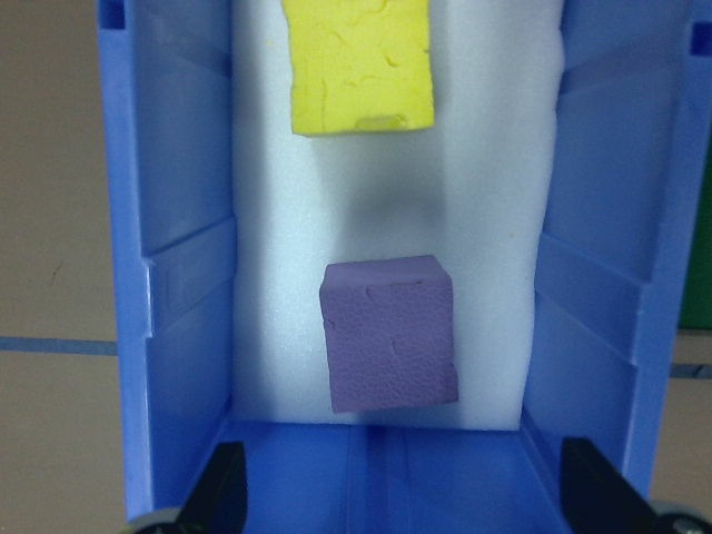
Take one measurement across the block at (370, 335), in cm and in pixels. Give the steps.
True size ≈ 5.7 cm
Edge pixels: (325, 339), (452, 328)
Size in pixels = sqrt((452 - 325)^2 + (339 - 328)^2) = 127 px
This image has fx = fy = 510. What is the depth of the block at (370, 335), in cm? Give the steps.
Distance from the camera = focal length * true size / size in pixels = 510 * 5.7 / 127 = 22.9 cm
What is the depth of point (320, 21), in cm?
23.1
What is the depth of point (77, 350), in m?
0.34
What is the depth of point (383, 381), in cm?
23.7
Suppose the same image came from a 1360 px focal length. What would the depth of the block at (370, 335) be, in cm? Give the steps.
Distance from the camera = focal length * true size / size in pixels = 1360 * 5.7 / 127 = 61.0 cm
